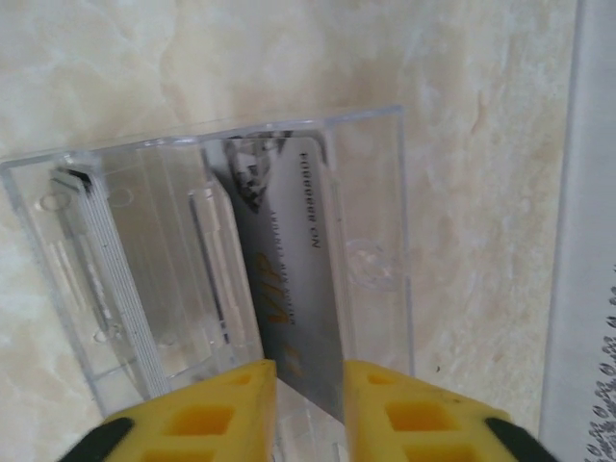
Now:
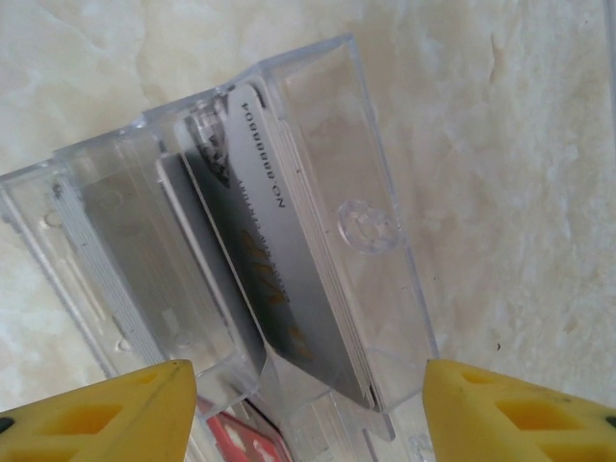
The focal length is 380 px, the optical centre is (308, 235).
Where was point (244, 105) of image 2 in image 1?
[303, 154]
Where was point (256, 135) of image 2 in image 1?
[307, 182]
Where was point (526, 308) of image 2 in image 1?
[467, 337]
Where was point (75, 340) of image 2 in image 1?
[51, 327]
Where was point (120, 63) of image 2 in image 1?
[145, 58]
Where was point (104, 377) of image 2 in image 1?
[78, 369]
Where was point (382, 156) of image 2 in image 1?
[370, 185]
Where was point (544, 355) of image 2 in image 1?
[473, 380]
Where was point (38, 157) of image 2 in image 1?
[46, 140]
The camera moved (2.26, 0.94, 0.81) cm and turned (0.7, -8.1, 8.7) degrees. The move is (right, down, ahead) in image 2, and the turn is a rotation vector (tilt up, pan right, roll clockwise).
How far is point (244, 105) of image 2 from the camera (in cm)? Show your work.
In image 1: (303, 154)
Lens distortion: small
Corrected for the turn = (303, 154) rotated by (-0.7, 8.1, -8.7) degrees = (345, 156)
Parallax in x = 345 - 244 = 101 px
Pixels from centre = 345 - 308 = 37 px
Depth = (focal length × move right - pixels from centre × move ahead) / parallax = (380 × 2.26 - 37 × 0.81) / 101 = (858.8 - 29.97) / 101 = 828.83 / 101 = 8.2 cm
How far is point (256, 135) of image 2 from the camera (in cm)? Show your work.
In image 1: (307, 182)
Lens distortion: small
Corrected for the turn = (307, 182) rotated by (-0.7, 8.1, -8.7) degrees = (353, 183)
Parallax in x = 353 - 256 = 97 px
Pixels from centre = 353 - 308 = 45 px
Depth = (focal length × move right - pixels from centre × move ahead) / parallax = (380 × 2.26 - 45 × 0.81) / 97 = (858.8 - 36.45) / 97 = 822.35 / 97 = 8.5 cm
